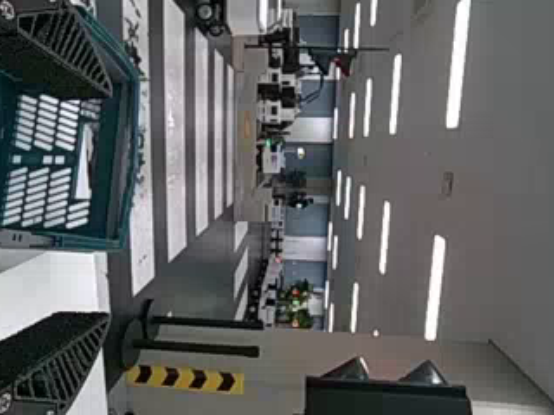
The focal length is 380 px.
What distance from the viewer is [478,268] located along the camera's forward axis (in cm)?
336.5

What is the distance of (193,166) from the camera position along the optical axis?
3954 mm

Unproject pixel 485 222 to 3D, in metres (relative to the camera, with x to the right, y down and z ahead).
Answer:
(1.756, 0.124, 3.288)

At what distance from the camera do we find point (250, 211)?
6867 millimetres

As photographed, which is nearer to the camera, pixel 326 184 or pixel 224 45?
pixel 224 45

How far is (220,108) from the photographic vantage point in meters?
5.19

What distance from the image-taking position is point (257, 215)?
6.85 meters

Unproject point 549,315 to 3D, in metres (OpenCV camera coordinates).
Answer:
(1.702, 0.679, 2.460)

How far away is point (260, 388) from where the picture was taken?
2.44 meters

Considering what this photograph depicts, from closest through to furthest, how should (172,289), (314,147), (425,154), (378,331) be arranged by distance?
1. (172,289)
2. (425,154)
3. (378,331)
4. (314,147)

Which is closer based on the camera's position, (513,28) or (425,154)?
(513,28)

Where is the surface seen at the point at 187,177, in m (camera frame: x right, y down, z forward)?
(-0.912, -0.310, 3.773)

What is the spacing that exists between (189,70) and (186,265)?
1.98 metres

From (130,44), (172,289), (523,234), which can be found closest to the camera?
(130,44)

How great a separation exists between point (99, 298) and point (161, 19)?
2.14 meters

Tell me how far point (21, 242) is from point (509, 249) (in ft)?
10.81

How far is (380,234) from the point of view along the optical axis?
6963 mm

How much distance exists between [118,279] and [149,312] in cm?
58.5

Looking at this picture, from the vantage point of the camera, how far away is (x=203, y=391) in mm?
2459

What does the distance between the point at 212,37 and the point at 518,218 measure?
377.3 cm

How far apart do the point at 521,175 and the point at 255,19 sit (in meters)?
2.82

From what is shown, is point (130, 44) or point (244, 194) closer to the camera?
point (130, 44)

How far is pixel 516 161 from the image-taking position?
9.390 feet
